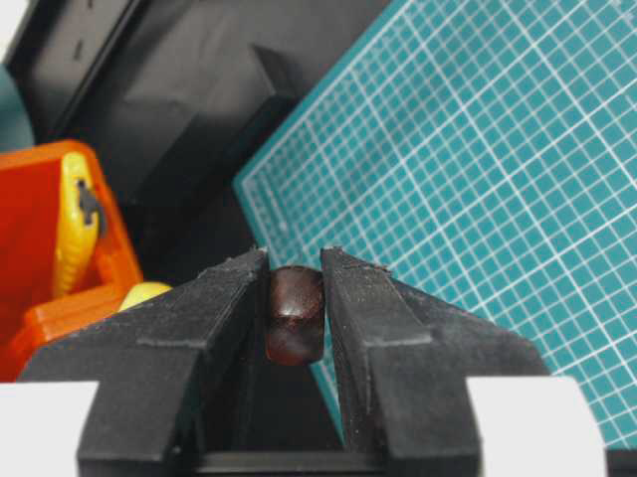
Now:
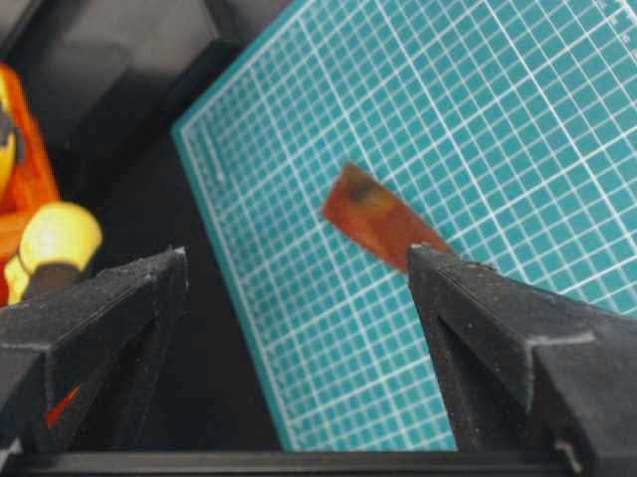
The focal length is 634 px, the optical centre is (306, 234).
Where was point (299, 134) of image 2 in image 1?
[357, 182]
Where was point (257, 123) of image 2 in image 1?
[315, 173]
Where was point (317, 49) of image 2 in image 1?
[370, 99]
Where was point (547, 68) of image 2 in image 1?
[604, 108]
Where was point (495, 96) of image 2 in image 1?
[552, 139]
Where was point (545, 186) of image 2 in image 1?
[611, 226]
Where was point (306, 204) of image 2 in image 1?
[368, 250]
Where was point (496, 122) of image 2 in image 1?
[555, 164]
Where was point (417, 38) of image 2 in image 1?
[469, 84]
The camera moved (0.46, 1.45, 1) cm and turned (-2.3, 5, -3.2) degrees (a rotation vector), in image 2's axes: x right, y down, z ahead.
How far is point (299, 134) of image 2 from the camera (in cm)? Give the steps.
In image 1: (357, 182)
Lens distortion: small
Corrected for the turn = (357, 182) rotated by (2.3, -5, 3.2) degrees = (305, 158)
Shift in y = 158 − 134 = 24 px
Pixels from centre = 158 − 234 = -76 px
Depth = (focal length × move down − pixels from centre × move ahead) / shift = (634 × 1.45 − (-76) × 1) / 24 = (919.3 − (-76)) / 24 = 995.3 / 24 = 41.5 cm
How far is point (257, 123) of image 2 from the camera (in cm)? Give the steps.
In image 1: (315, 173)
Lens distortion: small
Corrected for the turn = (315, 173) rotated by (2.3, -5, 3.2) degrees = (264, 146)
Shift in y = 146 − 123 = 23 px
Pixels from centre = 146 − 234 = -88 px
Depth = (focal length × move down − pixels from centre × move ahead) / shift = (634 × 1.45 − (-88) × 1) / 23 = (919.3 − (-88)) / 23 = 1007.3 / 23 = 43.8 cm
